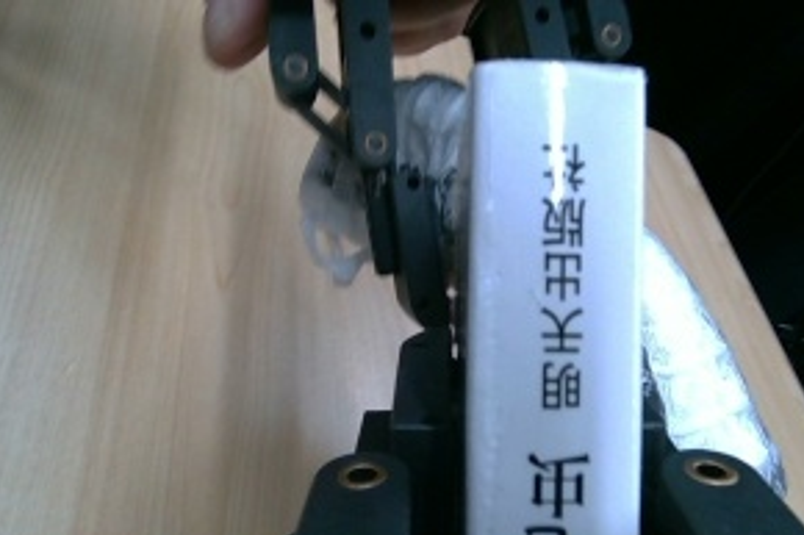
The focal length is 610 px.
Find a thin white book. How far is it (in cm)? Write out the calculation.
Pixel: (553, 173)
Endpoints: (468, 362), (642, 364)
Span in the image = sqrt((642 - 468)^2 + (364 - 362)^2) = 174 px
True span: about 1.9 cm
Depth = focal length * true span / span in the image = 610 * 1.9 / 174 = 6.7 cm
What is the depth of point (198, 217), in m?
0.276
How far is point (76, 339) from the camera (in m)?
0.219
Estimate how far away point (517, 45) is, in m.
0.155
